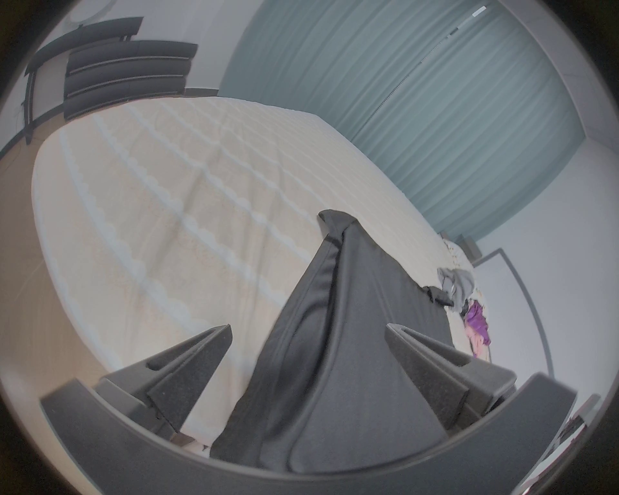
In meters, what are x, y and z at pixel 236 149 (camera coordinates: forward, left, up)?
(0.278, 0.140, 0.189)

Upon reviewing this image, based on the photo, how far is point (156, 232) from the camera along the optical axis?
0.134m

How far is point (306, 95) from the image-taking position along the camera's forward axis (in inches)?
47.23

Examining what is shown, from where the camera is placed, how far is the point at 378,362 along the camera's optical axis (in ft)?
0.656

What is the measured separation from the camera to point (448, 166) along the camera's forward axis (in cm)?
111.9

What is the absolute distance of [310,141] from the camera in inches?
21.51

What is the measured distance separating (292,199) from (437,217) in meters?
1.770

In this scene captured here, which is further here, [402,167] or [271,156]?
[402,167]

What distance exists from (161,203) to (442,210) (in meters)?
1.952

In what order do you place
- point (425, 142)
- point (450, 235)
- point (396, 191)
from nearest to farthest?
point (396, 191) → point (425, 142) → point (450, 235)

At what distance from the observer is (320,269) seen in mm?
229

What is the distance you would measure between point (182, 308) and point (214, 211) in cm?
12.0

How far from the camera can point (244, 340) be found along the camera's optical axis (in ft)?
0.451

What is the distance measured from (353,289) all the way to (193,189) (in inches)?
10.44

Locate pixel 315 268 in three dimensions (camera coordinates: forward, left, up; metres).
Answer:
(0.226, -0.009, -0.029)

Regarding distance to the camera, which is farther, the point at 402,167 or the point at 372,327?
the point at 402,167

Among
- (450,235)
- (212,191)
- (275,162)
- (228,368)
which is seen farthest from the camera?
(450,235)

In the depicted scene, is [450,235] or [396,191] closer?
[396,191]

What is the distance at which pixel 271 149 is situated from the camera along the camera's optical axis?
0.351 m

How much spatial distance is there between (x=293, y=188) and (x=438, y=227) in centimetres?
183.0

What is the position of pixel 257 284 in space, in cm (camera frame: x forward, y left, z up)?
(17.6, 5.6, -4.0)

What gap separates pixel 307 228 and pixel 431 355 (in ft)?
0.784

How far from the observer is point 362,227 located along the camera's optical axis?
0.349 m
